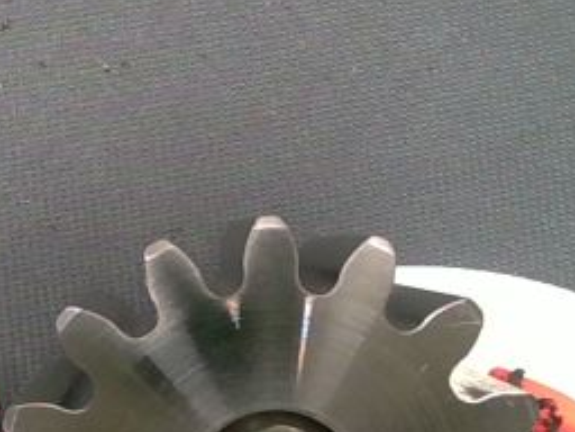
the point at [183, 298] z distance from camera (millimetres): 77
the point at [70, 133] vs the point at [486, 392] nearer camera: point at [486, 392]
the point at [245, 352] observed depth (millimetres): 77
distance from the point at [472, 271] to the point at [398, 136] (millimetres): 21
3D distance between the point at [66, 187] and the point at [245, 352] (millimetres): 49
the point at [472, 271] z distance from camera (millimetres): 121
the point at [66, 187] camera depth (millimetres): 116
